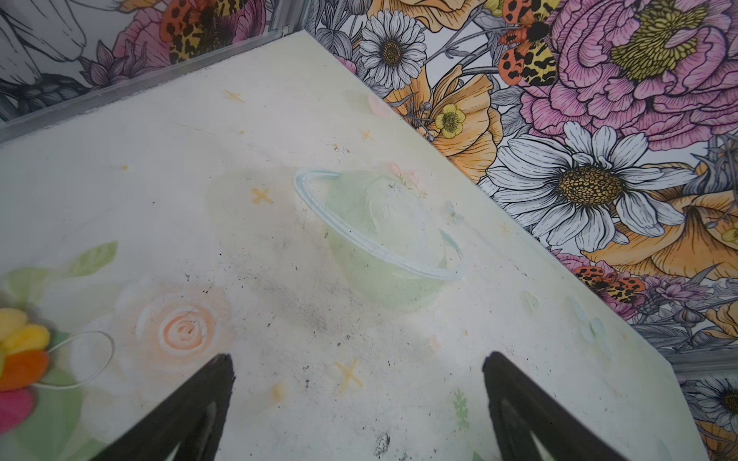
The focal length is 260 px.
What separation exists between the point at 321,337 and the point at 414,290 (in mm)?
137

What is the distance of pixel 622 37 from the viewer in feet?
1.226

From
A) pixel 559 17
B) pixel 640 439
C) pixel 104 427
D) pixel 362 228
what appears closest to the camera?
pixel 104 427

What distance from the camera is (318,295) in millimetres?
260

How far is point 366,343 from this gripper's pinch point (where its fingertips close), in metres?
0.179

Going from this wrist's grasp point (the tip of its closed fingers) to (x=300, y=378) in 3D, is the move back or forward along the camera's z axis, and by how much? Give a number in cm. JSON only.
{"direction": "forward", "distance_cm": 12.3}

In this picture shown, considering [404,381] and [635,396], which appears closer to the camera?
[404,381]

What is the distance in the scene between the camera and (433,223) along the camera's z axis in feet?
1.355

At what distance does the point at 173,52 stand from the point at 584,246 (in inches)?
32.98

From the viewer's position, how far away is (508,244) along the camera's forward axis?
502 mm

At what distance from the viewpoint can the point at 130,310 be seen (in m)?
0.184

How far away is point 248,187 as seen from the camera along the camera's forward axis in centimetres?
27.5

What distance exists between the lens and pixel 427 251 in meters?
0.375

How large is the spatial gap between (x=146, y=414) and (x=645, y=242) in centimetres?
81.6

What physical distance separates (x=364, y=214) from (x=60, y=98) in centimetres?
33.2

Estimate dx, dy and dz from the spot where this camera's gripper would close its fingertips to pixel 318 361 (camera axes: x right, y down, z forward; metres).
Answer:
(-0.038, 0.066, 0.136)

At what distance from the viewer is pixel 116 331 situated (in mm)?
175

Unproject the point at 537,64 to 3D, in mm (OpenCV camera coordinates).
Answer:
(290, -245, 427)

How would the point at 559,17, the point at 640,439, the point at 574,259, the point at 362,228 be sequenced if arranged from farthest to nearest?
the point at 574,259 → the point at 640,439 → the point at 559,17 → the point at 362,228

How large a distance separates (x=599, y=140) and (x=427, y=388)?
0.498 m

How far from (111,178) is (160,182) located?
0.033 meters

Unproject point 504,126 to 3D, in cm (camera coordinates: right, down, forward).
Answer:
(27.7, -17.4, 50.1)

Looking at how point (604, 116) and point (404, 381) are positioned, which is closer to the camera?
point (404, 381)

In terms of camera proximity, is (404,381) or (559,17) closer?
(404,381)

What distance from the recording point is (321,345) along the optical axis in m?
0.239

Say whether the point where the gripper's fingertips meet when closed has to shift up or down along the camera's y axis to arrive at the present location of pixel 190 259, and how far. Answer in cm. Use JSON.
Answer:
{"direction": "up", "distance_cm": 2.2}

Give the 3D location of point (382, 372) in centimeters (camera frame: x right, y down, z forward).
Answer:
(2.1, 13.8, 25.7)
